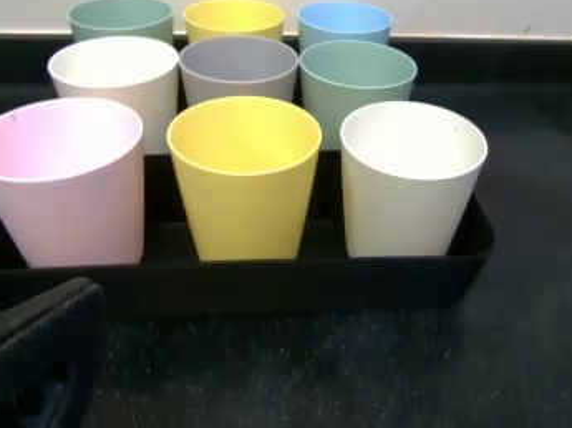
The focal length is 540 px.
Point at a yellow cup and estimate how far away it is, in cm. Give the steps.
Location: (242, 138)
Edges: (244, 97), (244, 259)
Apparent size = 259 - 97 = 162 px
Real size ~ 8.9 cm
Distance = focal length * real size / apparent size = 540 * 8.9 / 162 = 29.7 cm
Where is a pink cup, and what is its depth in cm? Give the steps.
Location: (55, 155)
Edges: (53, 100), (59, 266)
Apparent size = sqrt((59 - 53)**2 + (266 - 100)**2) = 166 px
Real size ~ 8.4 cm
Distance = focal length * real size / apparent size = 540 * 8.4 / 166 = 27.3 cm
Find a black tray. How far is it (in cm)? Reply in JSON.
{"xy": [173, 282], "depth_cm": 25.9}
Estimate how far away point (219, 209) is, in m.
0.249
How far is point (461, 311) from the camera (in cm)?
29.3
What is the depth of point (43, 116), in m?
0.271
